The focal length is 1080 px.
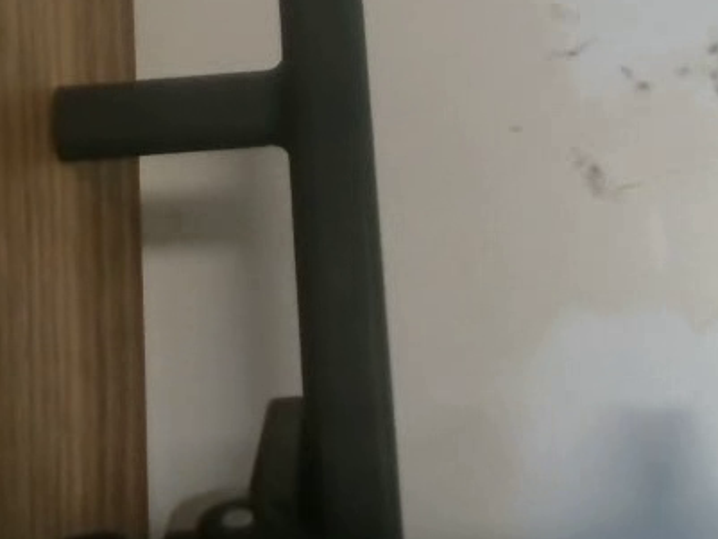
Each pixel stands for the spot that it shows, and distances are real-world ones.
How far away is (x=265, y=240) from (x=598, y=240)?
77mm

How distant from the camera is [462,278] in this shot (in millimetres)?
247

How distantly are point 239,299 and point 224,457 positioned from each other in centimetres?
3.6

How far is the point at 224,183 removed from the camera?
25.6 cm

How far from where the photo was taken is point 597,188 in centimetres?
24.7

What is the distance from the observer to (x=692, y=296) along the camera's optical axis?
0.243 metres

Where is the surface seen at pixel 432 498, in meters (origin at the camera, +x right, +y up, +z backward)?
(0.016, -0.051, -0.241)

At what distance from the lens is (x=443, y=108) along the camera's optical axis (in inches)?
9.95

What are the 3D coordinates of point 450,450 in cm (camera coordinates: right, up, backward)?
(2.0, -4.0, -24.2)

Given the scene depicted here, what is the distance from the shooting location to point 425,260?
248 millimetres

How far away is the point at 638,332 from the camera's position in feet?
0.795

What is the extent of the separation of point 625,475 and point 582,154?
0.072 metres

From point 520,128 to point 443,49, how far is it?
2.6 centimetres

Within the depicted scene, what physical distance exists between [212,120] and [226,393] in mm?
93

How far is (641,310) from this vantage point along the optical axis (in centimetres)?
24.3

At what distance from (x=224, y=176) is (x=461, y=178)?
56 mm

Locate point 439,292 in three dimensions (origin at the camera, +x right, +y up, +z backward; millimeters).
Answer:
(18, -5, -247)

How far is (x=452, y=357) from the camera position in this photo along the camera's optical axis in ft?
0.803
